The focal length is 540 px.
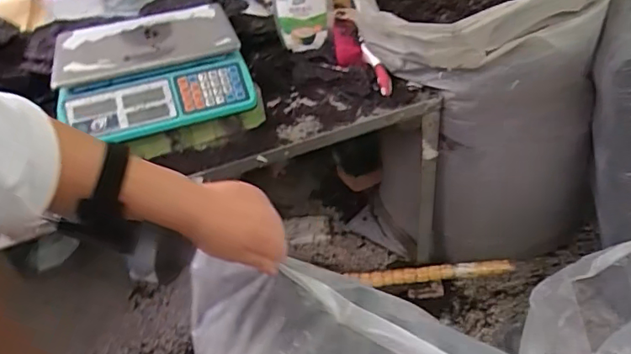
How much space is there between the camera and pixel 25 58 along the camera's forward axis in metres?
1.237

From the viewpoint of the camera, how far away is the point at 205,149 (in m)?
1.070

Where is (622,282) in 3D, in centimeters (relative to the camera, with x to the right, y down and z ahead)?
(68.5, 23.7, 117.1)

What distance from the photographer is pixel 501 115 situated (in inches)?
44.09

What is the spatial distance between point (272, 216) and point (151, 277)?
1.151m

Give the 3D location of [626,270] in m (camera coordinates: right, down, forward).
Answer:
(0.683, 0.206, 1.151)

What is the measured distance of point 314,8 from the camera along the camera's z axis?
49.55 inches

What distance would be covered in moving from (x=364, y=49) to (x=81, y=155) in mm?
903

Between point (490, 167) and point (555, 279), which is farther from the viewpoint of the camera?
point (490, 167)

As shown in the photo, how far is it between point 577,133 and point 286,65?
2.215 ft

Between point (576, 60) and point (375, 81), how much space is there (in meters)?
0.411

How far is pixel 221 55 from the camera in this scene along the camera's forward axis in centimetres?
100.9

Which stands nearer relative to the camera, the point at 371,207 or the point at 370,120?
the point at 370,120

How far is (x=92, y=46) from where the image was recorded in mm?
1051

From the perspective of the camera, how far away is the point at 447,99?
1113 millimetres

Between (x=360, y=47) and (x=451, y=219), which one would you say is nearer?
(x=360, y=47)

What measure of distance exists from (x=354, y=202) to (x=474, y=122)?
66.9 centimetres

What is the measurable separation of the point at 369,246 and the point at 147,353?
0.690m

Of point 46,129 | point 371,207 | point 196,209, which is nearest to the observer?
point 46,129

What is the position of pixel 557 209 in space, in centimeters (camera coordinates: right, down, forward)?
(60.9, 8.3, 132.6)

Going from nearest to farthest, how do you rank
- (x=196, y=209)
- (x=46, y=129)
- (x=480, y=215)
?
(x=46, y=129), (x=196, y=209), (x=480, y=215)

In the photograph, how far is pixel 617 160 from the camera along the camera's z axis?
1149 millimetres

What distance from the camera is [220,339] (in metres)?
0.547
